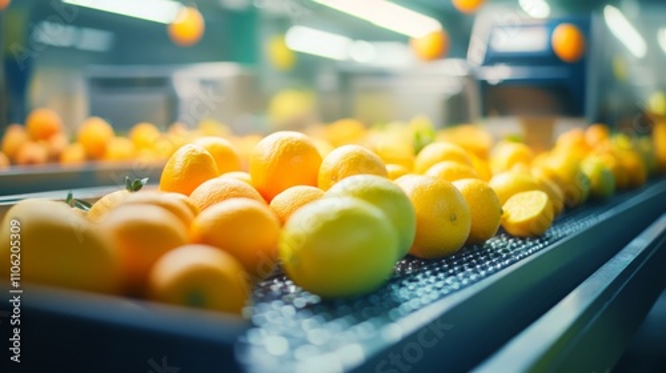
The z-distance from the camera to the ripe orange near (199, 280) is 26.2 inches.
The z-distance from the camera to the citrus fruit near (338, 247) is 27.5 inches.
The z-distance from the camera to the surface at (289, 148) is 32.4 inches.
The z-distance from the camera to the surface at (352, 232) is 27.6 inches.
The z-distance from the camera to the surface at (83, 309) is 25.2 inches.
